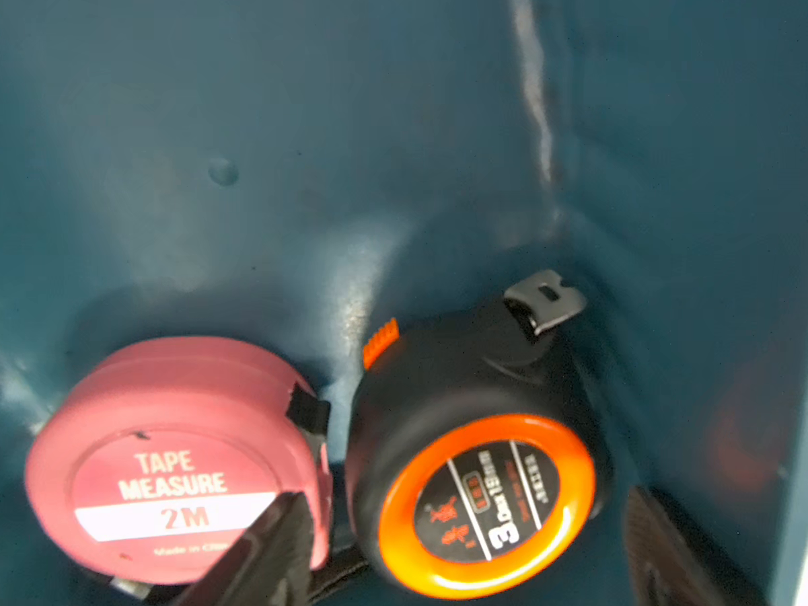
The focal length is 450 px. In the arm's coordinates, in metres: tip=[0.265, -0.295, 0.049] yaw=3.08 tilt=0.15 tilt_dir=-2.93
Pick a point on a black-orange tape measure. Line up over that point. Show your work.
Black-orange tape measure: pixel (481, 404)
Spot straight below the gripper: (452, 506)
Gap right in the image: about 0.005 m
Gap up in the image: about 0.026 m
Image right, in the arm's axes = (cos(yaw), sin(yaw)) = (cos(3.08), sin(3.08)) = (-0.998, 0.062)
Image up, in the arm's axes = (-sin(yaw), cos(yaw)) = (-0.062, -0.998)
Move = gap right * image right + gap up * image up = 0.005 * (-0.998, 0.062) + 0.026 * (-0.062, -0.998) = (-0.007, -0.026) m
New position = tip + move = (0.265, -0.295) + (-0.007, -0.026) = (0.258, -0.321) m
Length of the move = sqrt((-0.007)^2 + (-0.026)^2) = 0.027 m
Already lined up (within 0.02 m)? 0.027 >= 0.02, so no
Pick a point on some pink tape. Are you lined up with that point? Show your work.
Pink tape: pixel (165, 404)
Spot straight below the gripper: (452, 506)
Gap right in the image: about -0.055 m
Gap up in the image: about 0.023 m
Image right, in the arm's axes = (cos(yaw), sin(yaw)) = (cos(3.08), sin(3.08)) = (-0.998, 0.062)
Image up, in the arm's axes = (-sin(yaw), cos(yaw)) = (-0.062, -0.998)
Move = gap right * image right + gap up * image up = -0.055 * (-0.998, 0.062) + 0.023 * (-0.062, -0.998) = (0.053, -0.026) m
New position = tip + move = (0.265, -0.295) + (0.053, -0.026) = (0.318, -0.321) m
Length of the move = sqrt(0.053^2 + (-0.026)^2) = 0.059 m
Lined up (within 0.02 m)? 0.059 >= 0.02, so no
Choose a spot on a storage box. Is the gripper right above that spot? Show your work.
Storage box: pixel (207, 54)
Spot straight below the gripper: (452, 506)
Gap right in the image: about -0.040 m
Gap up in the image: about 0.082 m
Image right, in the arm's axes = (cos(yaw), sin(yaw)) = (cos(3.08), sin(3.08)) = (-0.998, 0.062)
Image up, in the arm's axes = (-sin(yaw), cos(yaw)) = (-0.062, -0.998)
Move = gap right * image right + gap up * image up = -0.040 * (-0.998, 0.062) + 0.082 * (-0.062, -0.998) = (0.035, -0.084) m
New position = tip + move = (0.265, -0.295) + (0.035, -0.084) = (0.300, -0.379) m
Length of the move = sqrt(0.035^2 + (-0.084)^2) = 0.091 m
Lined up (within 0.02 m)? 0.091 >= 0.02, so no
